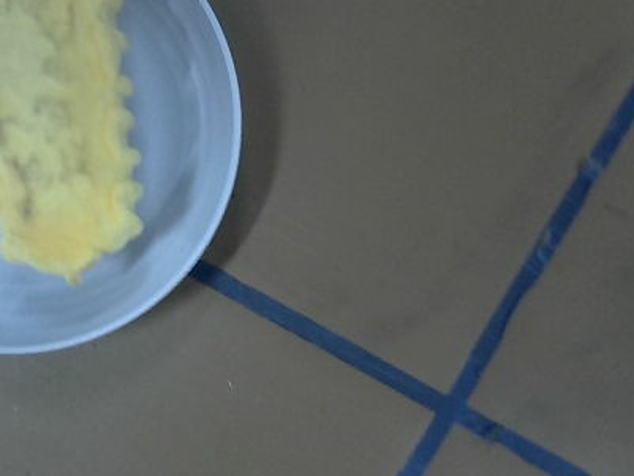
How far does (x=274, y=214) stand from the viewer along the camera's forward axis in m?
0.343

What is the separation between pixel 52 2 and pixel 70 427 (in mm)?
193

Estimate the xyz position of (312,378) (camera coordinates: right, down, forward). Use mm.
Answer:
(-2, 67, 348)

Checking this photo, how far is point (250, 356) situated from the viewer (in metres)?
0.346

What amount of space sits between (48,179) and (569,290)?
23.9cm

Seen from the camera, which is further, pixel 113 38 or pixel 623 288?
pixel 623 288

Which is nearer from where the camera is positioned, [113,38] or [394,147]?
[113,38]

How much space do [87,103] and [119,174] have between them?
0.100 ft

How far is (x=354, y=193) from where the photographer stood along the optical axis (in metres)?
0.344

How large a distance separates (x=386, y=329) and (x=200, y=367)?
90 mm

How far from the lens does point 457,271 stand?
349mm

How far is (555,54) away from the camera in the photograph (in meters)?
0.345

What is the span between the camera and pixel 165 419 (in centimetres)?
34.6

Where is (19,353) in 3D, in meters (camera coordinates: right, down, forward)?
(-0.141, 0.055, 0.342)

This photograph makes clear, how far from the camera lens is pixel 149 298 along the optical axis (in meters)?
0.314

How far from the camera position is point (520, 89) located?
345mm

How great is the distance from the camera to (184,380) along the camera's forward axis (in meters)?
0.346

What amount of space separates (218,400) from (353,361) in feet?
0.218

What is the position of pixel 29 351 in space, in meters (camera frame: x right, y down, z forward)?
(-0.125, 0.050, 0.314)

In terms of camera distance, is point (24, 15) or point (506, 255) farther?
point (506, 255)

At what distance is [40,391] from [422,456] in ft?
0.606
